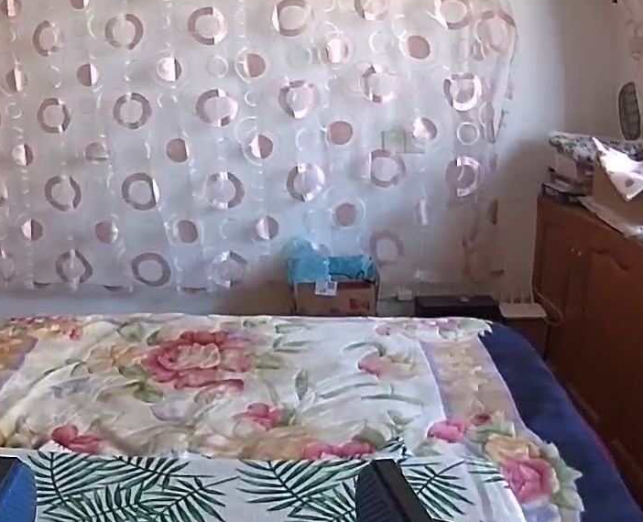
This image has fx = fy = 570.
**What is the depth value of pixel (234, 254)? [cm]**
214.3 cm.

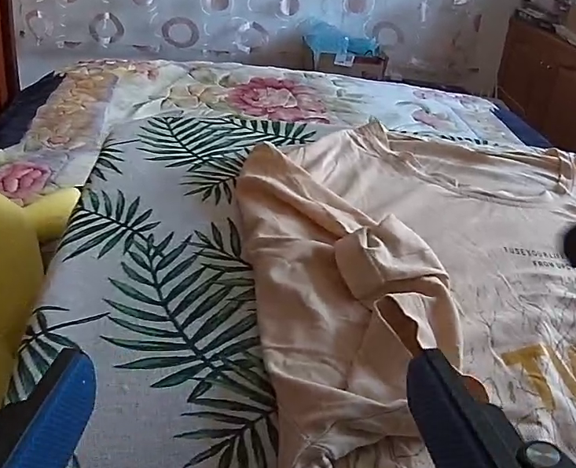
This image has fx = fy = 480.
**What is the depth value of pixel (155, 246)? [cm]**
28.3 cm.

